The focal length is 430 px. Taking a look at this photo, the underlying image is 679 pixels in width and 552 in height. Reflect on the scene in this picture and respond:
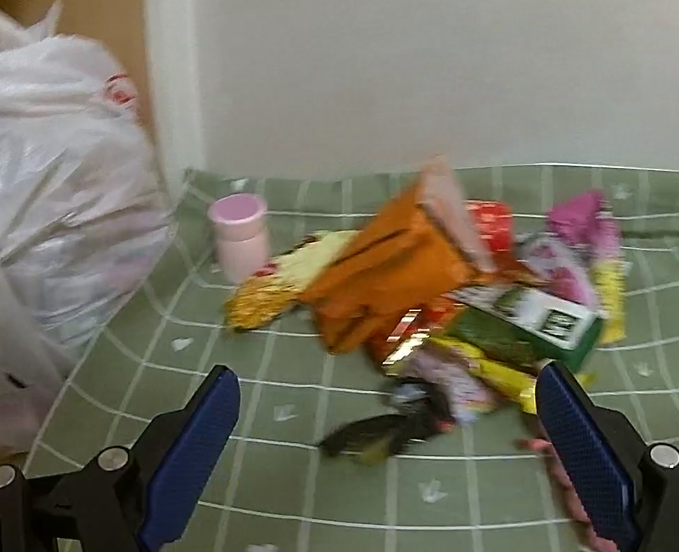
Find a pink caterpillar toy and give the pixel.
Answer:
(583,504)

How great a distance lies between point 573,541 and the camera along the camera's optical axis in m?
0.194

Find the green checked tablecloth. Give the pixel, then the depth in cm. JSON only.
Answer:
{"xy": [320, 521], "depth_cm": 22.0}

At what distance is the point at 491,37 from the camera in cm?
31.2

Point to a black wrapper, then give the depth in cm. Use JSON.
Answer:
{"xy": [383, 433], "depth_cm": 25.7}

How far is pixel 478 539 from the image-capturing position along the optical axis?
0.206 m

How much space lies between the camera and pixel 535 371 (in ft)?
0.863

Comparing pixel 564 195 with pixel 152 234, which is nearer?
pixel 152 234

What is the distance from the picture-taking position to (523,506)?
21.9 centimetres

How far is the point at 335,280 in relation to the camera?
0.291 meters

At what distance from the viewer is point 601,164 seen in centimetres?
35.9

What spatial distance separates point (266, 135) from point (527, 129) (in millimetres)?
250

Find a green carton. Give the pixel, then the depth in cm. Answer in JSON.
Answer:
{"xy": [530, 325], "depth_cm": 28.3}

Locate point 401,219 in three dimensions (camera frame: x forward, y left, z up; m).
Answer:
(0.274, -0.040, 0.036)

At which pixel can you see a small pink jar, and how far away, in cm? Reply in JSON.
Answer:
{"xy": [240, 234], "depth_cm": 35.9}

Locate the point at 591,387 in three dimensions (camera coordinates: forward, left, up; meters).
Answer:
(0.286, -0.194, -0.089)

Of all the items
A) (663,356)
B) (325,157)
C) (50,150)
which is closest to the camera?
(50,150)

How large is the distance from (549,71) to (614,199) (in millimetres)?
131

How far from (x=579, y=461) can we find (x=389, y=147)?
35.2 centimetres

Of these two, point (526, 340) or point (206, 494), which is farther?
point (526, 340)

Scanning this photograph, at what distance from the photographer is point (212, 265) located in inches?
15.49

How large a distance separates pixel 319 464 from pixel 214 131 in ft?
1.069
